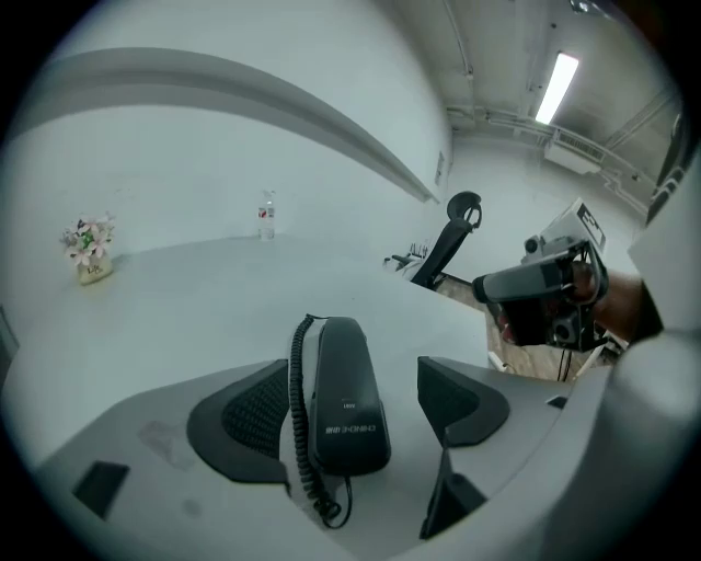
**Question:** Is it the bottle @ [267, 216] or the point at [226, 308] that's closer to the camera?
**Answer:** The point at [226, 308] is closer to the camera.

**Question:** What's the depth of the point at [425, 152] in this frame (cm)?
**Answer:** I'd say 164.4 cm.

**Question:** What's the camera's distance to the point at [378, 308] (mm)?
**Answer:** The camera is 340 mm from the point at [378, 308].

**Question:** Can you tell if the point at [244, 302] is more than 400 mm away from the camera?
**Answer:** no

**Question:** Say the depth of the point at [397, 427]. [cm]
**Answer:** Around 13.2 cm.

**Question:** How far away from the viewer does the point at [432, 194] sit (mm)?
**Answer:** 2320 mm from the camera.

